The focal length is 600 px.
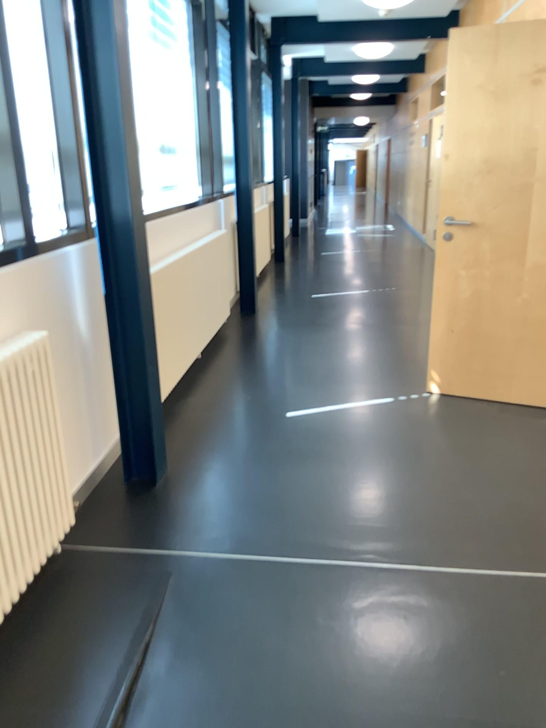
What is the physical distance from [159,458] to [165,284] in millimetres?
1181

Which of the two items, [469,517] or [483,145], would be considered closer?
[469,517]

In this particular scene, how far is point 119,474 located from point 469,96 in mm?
2610

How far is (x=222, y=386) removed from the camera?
3916 mm

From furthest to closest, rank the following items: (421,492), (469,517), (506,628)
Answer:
(421,492)
(469,517)
(506,628)

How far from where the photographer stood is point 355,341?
4.70 m

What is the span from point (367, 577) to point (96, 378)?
4.54ft

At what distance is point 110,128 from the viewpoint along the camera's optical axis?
2.26 m

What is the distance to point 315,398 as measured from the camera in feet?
12.1

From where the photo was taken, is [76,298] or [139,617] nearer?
[139,617]

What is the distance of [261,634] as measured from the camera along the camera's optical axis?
186cm

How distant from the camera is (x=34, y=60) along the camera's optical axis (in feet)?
7.73

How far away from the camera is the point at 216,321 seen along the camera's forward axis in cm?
477

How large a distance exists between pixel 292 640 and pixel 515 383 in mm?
2192

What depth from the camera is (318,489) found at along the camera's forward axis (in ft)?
8.75

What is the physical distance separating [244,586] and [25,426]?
2.98 feet

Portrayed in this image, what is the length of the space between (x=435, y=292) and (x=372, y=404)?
0.75 metres

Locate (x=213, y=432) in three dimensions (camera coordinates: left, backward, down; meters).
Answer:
(0.32, -3.29, 0.42)

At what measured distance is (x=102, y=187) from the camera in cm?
234

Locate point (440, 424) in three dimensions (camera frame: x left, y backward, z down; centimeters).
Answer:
(-93, -328, 37)

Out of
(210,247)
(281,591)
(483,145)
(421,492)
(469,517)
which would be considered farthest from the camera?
(210,247)

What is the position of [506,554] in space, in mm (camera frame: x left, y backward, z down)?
(-851, -2170, 721)
